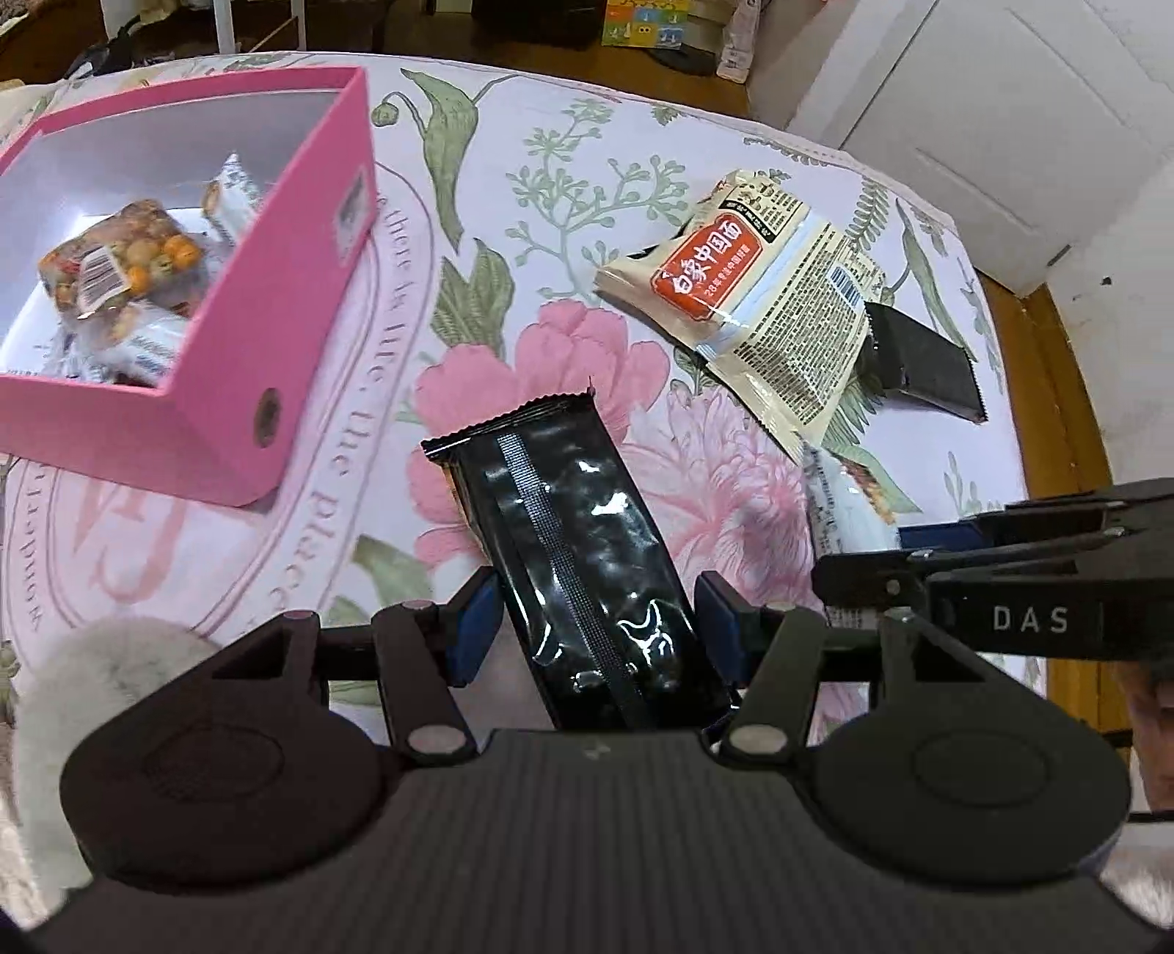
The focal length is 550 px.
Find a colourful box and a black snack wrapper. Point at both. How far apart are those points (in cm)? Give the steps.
Colourful box: at (210, 435), depth ~ 15.5 cm
Black snack wrapper: at (601, 614), depth ~ 14.4 cm
Difference across the image ~ 14.3 cm
Depth difference = 15.5 - 14.4 = 1.1 cm
Distance = sqrt(difference across the image**2 + depth difference**2) = sqrt(14.3**2 + 1.1**2) = 14.3 cm
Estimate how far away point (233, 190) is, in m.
0.220
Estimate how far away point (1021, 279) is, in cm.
125.7
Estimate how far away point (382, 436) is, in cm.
24.6
